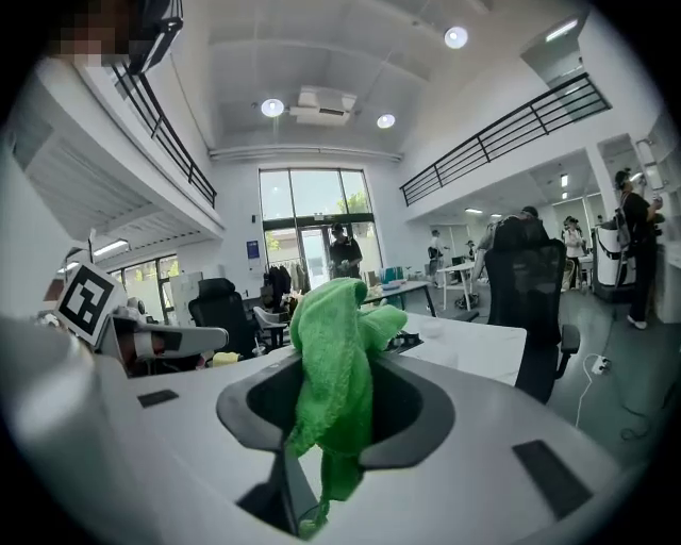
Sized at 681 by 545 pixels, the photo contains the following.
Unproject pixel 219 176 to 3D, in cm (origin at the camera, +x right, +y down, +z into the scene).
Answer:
(-331.2, -260.9, 345.8)

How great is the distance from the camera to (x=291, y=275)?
393.1 centimetres

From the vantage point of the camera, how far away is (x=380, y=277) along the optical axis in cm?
405.5

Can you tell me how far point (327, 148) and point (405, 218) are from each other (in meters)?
3.337

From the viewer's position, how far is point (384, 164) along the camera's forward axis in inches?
197.43

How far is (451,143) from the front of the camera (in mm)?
2973

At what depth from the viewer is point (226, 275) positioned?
3.491 m

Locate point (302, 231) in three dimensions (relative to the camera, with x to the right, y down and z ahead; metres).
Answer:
(-1.056, -1.116, 4.462)

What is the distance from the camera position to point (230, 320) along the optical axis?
1.169 m

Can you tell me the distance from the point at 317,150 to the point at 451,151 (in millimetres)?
3664

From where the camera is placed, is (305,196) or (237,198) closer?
(237,198)

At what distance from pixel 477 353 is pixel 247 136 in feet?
19.326

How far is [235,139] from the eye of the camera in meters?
3.304

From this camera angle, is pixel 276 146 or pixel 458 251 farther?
pixel 458 251

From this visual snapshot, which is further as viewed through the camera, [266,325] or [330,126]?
[330,126]

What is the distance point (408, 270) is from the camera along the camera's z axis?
4.666 metres

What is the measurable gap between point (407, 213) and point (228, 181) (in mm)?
5569

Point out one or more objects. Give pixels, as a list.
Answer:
- cloth [335, 352]
